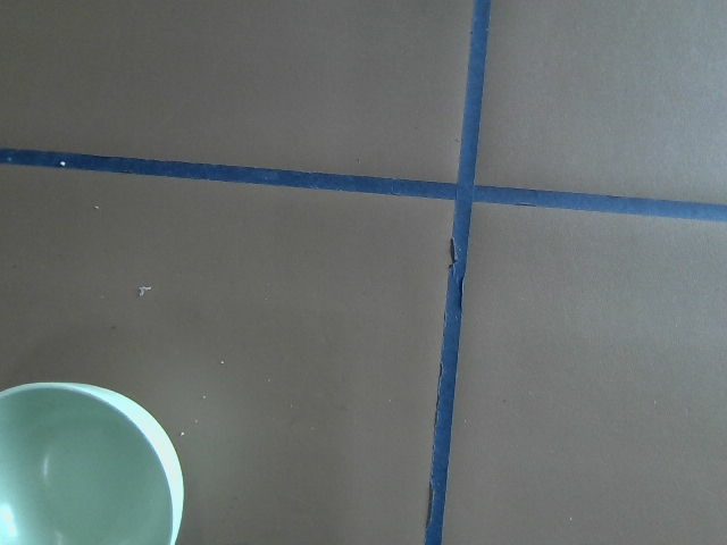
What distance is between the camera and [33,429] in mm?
313

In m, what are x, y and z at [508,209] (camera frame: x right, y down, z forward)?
(0.087, -0.037, 0.320)

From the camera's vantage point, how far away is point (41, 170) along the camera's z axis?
1.088 ft

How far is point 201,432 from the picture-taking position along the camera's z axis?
0.329m

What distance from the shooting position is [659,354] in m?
0.317

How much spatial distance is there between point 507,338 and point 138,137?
0.261m

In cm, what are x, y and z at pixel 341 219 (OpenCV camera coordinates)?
(-1.5, -3.2, 32.4)

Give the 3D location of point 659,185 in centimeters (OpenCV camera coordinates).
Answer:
(17.8, -5.2, 31.7)

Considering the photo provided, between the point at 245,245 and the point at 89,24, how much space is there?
0.172 metres

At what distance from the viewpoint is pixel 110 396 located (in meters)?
0.296

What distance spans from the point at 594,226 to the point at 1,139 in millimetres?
375

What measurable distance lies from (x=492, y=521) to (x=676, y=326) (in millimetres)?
163

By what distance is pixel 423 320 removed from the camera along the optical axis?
1.058ft

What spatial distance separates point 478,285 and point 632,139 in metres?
0.128

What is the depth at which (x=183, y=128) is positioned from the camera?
0.328 metres

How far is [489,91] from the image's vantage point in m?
0.321

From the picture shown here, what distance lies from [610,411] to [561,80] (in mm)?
204

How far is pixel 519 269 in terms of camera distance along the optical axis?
320mm
